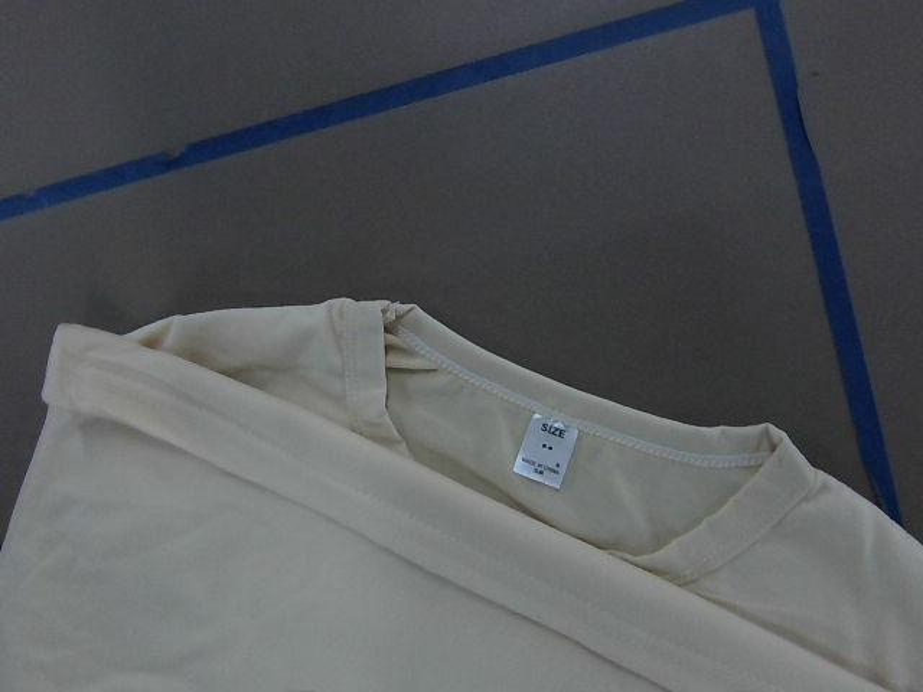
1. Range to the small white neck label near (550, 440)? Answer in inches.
11.0 inches
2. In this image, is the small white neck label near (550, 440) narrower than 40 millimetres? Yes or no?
Yes
